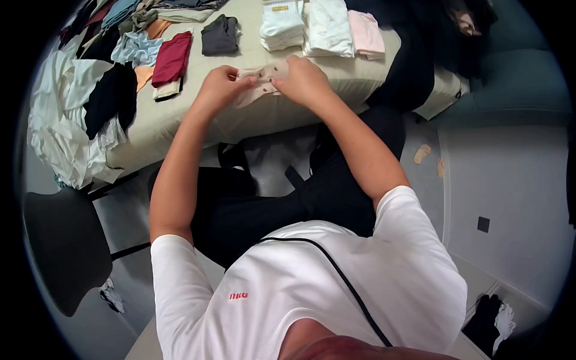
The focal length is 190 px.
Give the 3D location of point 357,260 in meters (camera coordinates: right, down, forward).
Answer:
(0.082, 0.113, 0.238)

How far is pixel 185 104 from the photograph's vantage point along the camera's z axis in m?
0.364

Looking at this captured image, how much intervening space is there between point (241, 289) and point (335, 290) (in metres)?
0.137

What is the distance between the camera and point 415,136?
96.6 cm

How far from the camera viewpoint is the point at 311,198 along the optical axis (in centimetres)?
42.7

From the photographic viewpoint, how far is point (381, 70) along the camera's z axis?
1.304 ft

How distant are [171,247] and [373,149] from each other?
1.260 feet

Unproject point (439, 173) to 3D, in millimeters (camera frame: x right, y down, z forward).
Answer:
(945, -55, 988)

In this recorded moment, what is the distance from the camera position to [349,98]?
46.3 centimetres

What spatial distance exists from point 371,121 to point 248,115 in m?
0.315

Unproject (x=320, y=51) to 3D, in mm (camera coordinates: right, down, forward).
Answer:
(45, -289, 335)

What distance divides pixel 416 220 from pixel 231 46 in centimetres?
52.6

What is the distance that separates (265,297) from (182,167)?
0.246 metres

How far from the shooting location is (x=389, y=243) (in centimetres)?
25.2

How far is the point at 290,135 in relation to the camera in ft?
4.351

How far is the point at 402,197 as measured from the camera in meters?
0.301

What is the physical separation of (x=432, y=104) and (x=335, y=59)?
48.5 cm

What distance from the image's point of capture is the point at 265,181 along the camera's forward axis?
89.2 cm
